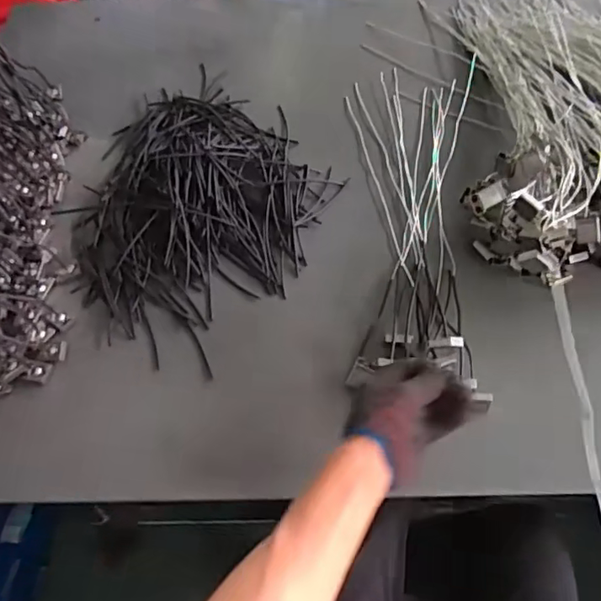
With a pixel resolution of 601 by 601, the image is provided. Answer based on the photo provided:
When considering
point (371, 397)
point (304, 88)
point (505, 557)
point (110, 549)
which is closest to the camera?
point (371, 397)

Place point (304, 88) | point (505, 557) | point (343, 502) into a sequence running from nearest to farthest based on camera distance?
point (343, 502) < point (505, 557) < point (304, 88)

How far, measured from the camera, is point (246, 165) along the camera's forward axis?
0.861 m

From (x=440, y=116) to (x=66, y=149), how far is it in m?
0.635

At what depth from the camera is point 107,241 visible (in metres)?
0.817

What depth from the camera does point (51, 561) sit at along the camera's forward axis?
52.00 inches

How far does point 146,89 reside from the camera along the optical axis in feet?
3.303

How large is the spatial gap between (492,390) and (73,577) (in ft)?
3.779

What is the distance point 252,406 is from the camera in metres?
0.700

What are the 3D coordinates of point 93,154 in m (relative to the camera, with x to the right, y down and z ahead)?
(-0.351, -0.247, 0.927)

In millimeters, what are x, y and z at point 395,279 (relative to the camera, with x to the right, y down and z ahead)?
(130, -28, 755)

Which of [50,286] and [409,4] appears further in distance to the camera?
[409,4]

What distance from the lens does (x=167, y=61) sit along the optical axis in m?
1.046

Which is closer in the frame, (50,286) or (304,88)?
(50,286)

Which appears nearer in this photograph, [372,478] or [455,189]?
[372,478]

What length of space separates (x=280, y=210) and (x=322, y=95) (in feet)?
0.965

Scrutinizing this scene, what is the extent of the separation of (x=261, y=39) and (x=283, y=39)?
0.044m

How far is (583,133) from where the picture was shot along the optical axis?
30.16 inches

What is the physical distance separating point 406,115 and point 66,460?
0.745m

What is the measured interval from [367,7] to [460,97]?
371 millimetres

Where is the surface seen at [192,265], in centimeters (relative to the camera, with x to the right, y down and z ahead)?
(-15.4, -5.0, 78.2)

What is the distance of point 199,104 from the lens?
0.941 m

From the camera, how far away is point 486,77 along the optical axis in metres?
0.973
